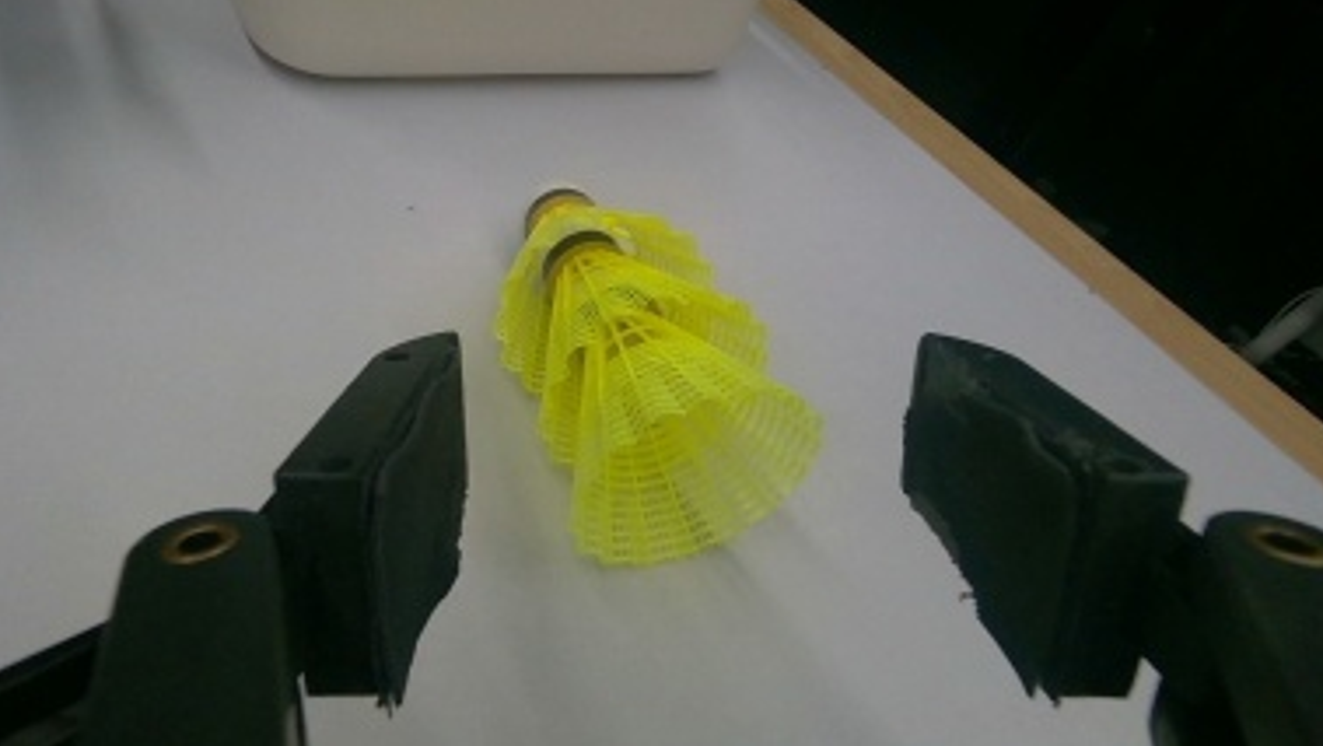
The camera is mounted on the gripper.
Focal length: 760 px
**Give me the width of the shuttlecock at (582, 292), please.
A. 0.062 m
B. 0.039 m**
A.

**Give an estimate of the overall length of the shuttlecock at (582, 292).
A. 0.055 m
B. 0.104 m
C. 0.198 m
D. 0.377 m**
B.

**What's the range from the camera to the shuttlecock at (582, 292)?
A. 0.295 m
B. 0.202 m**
B.

